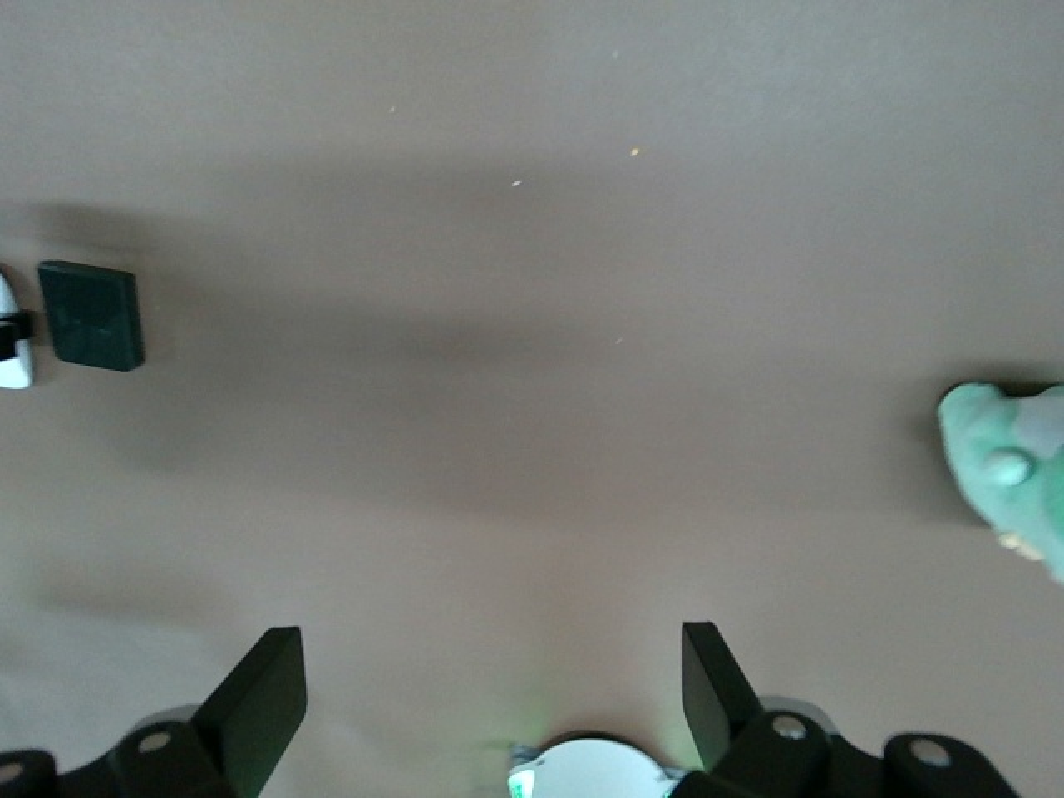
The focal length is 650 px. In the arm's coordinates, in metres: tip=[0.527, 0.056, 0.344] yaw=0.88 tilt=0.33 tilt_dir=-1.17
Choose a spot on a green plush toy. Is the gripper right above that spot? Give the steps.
Green plush toy: pixel (1003, 441)
Where the gripper would land: (587, 298)
Error right in the picture ≈ 0.272 m
Error up in the picture ≈ -0.068 m
Picture right, in the arm's axes = (cos(yaw), sin(yaw)) = (cos(0.88), sin(0.88)) = (0.637, 0.771)
Picture up, in the arm's axes = (-sin(yaw), cos(yaw)) = (-0.771, 0.637)
Move = error right × picture right + error up × picture up = 0.272 × (0.637, 0.771) + (-0.068) × (-0.771, 0.637) = (0.226, 0.166) m
New position = tip + move = (0.527, 0.056) + (0.226, 0.166) = (0.753, 0.222) m
Distance to move = √(0.226² + 0.166²) = 0.280 m
Lined up (within 0.02 m)? 0.280 ≥ 0.02, so no
